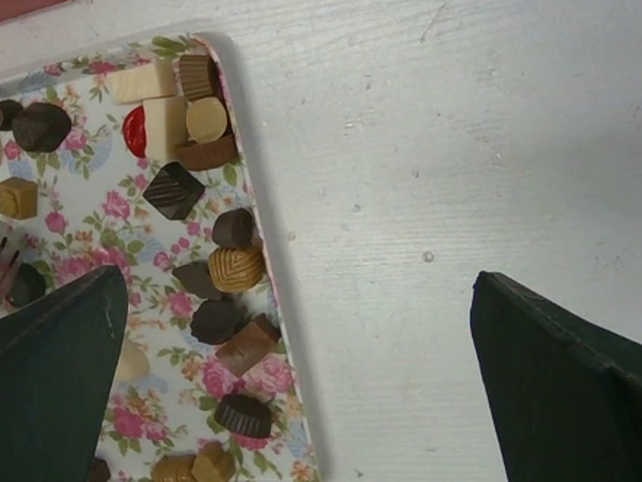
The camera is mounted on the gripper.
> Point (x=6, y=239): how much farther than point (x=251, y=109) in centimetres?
5.3 cm.
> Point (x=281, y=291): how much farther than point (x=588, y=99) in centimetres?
8.0 cm.
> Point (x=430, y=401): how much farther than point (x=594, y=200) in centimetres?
6.1 cm.
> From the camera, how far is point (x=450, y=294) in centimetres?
34.7 cm.
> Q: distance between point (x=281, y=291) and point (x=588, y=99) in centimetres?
19.6 cm.
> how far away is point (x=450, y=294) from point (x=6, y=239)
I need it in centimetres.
27.8 cm.
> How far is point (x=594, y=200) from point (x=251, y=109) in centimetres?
18.4 cm.
